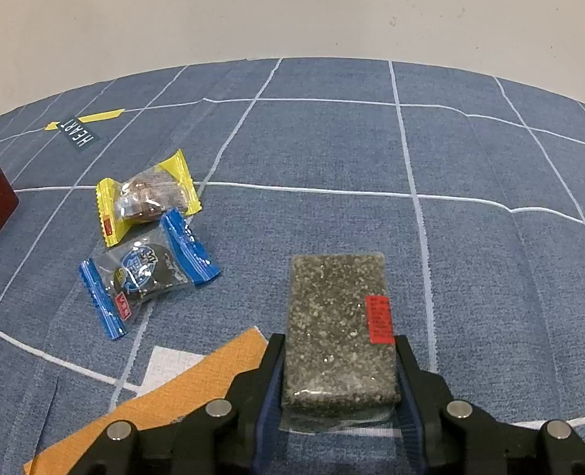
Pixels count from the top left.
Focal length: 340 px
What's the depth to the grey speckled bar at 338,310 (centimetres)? around 10.8 centimetres
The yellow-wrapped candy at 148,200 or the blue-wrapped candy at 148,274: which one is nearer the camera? the blue-wrapped candy
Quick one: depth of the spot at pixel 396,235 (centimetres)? around 16.2 centimetres
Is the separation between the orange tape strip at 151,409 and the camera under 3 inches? no
